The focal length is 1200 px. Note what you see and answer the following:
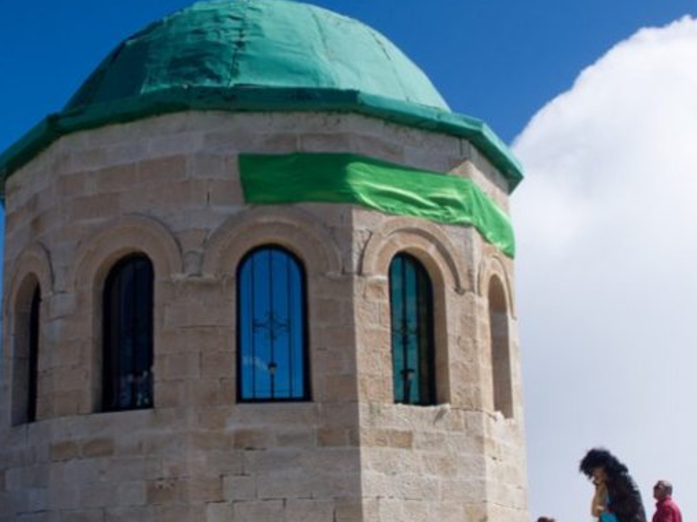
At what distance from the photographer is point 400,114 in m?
10.8

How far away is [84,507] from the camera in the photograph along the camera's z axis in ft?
33.2

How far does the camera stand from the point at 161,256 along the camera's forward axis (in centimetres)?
1029

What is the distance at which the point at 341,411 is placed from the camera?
32.9ft

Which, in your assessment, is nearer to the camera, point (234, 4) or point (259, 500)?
point (259, 500)

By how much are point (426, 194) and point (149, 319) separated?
2.74 meters

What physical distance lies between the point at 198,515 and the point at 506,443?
3.21 metres

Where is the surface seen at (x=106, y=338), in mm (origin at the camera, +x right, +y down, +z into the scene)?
(-2165, 696, 10678)

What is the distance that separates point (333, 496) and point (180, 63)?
4.16m

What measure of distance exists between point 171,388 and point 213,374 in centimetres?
38

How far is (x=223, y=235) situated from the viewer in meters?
10.2

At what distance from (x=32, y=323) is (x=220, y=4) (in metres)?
3.67

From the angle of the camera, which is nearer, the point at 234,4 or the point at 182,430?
the point at 182,430

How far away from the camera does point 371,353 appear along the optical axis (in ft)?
33.6

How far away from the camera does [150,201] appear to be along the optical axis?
34.4ft

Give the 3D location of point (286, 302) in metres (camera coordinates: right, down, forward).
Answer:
(-0.53, 0.36, 10.34)

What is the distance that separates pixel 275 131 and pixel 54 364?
2.87 meters

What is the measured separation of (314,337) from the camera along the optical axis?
10.2 meters

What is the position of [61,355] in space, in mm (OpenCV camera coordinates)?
(-2560, 840, 10609)

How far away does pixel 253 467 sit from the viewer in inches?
389
